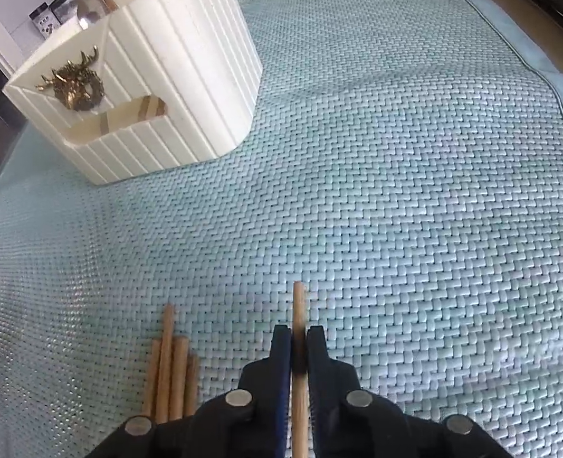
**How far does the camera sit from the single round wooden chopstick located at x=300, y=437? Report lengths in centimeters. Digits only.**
10.3

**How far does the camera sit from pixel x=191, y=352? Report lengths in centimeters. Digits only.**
15.7

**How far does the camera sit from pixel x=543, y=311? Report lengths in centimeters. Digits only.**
11.8

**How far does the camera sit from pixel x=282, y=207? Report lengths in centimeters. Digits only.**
18.6

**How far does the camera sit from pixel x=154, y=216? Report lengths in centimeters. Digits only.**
21.2

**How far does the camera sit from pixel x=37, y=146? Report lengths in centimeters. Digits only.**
36.2

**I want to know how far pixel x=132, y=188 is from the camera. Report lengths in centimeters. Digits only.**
23.6

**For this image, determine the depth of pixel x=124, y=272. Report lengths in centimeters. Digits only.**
19.5

